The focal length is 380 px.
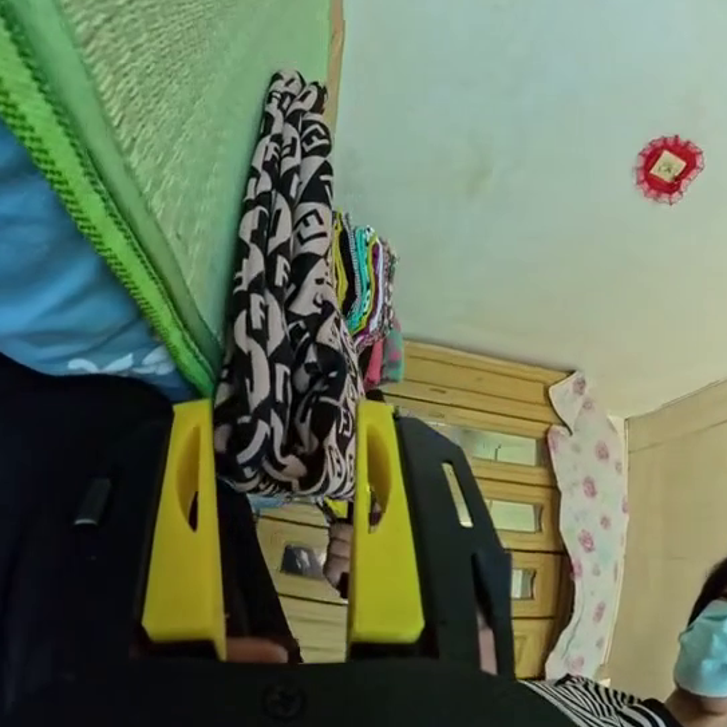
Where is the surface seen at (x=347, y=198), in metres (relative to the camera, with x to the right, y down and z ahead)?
(-0.049, -0.752, 1.665)

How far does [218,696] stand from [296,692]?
12 millimetres

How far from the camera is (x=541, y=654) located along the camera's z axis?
216.6 cm

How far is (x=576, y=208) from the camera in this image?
142.2 cm

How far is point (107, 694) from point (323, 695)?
1.32 inches

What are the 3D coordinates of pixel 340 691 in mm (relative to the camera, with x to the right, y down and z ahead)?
(-1, 47, 42)

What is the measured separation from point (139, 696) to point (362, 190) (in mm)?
1778

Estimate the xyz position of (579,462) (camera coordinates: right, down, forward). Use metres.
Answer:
(1.716, 0.699, 2.688)

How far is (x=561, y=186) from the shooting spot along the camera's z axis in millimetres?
1329

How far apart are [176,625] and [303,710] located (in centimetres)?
2.9

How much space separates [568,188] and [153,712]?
1730mm

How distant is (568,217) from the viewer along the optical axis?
57.29 inches

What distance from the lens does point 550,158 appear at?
122.3 centimetres

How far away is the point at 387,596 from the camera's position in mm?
64

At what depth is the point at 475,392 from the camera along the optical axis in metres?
2.79

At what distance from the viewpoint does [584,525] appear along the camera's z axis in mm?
2465

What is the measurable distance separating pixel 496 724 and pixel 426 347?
287.0 cm

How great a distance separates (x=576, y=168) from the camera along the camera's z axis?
1.27 metres
